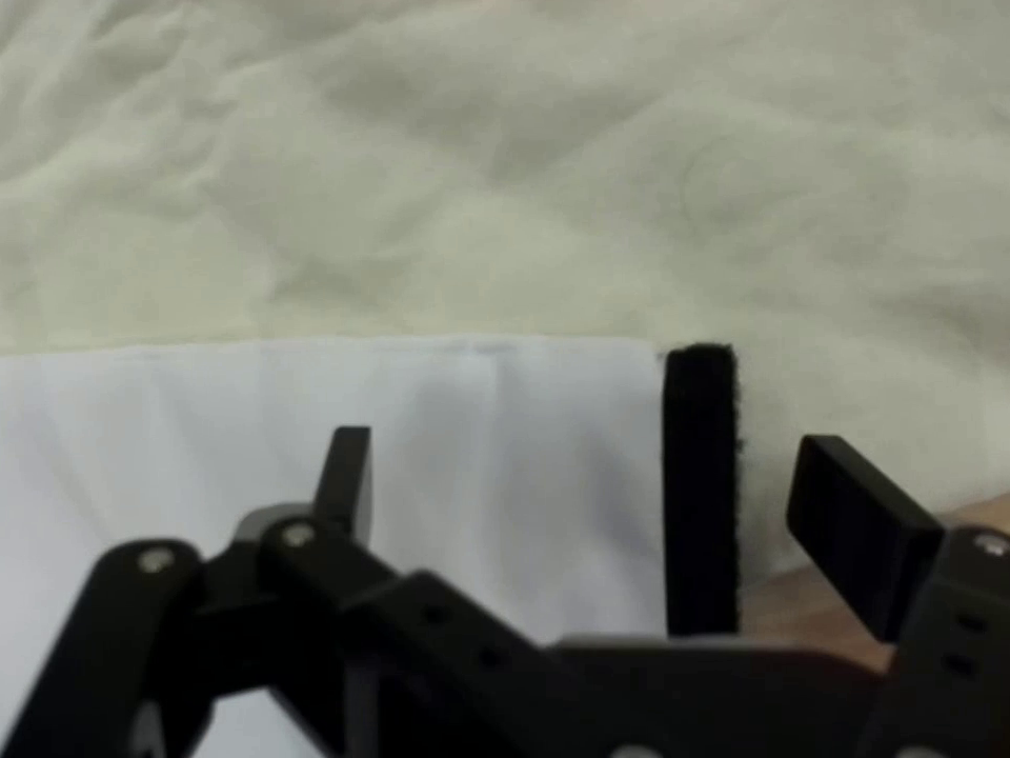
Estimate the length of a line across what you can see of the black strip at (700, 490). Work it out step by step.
Actual size ≈ 1.5 cm
Endpoints: (662, 490), (736, 490)
Size in pixels = 736 − 662 = 74 px
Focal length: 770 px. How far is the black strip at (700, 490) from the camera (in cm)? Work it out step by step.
Distance from the camera = focal length × actual size / size in pixels = 770 × 1.5 / 74 = 15.6 cm
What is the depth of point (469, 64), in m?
0.18
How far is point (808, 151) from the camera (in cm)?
16.2
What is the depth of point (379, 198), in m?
0.19
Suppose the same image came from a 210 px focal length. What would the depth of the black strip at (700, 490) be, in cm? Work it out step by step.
Distance from the camera = focal length × actual size / size in pixels = 210 × 1.5 / 74 = 4.3 cm
